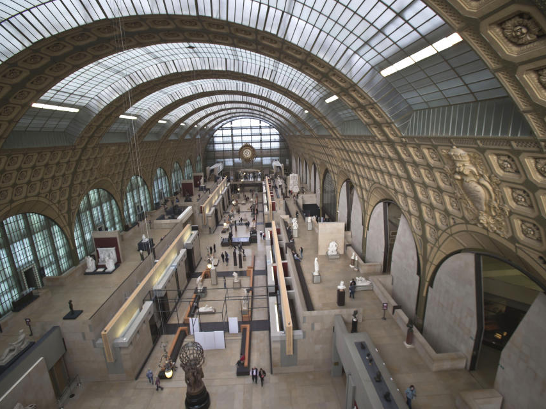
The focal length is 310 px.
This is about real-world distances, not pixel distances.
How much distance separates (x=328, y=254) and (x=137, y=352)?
43.4ft

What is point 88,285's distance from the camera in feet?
67.1

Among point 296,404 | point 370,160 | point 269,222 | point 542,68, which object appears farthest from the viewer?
point 269,222

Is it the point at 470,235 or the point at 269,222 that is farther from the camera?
the point at 269,222

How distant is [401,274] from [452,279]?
16.0 feet

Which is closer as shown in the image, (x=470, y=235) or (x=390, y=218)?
(x=470, y=235)

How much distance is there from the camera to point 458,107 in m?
10.2

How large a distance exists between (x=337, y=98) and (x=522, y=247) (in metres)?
13.3

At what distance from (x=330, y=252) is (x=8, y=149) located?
20.5 metres

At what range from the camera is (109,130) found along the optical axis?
29051 millimetres

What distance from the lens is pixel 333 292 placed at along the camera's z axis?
1755 centimetres

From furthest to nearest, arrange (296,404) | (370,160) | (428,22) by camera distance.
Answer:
(370,160) > (296,404) > (428,22)

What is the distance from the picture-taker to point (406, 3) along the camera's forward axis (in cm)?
860

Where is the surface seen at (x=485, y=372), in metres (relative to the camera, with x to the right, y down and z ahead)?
(8.53, 6.74, 12.46)

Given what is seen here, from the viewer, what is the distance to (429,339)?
15.4 meters

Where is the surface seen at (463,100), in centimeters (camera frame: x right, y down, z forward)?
(605, -332, 985)

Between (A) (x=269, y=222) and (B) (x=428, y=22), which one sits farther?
(A) (x=269, y=222)

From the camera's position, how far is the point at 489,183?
9.46 meters

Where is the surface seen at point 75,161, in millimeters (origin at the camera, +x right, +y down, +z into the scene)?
(-15538, -3409, 24599)

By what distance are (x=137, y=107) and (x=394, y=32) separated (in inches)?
1021

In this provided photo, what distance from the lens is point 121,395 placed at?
1533 centimetres

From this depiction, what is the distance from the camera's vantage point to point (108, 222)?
31.5 metres

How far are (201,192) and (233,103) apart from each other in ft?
47.8
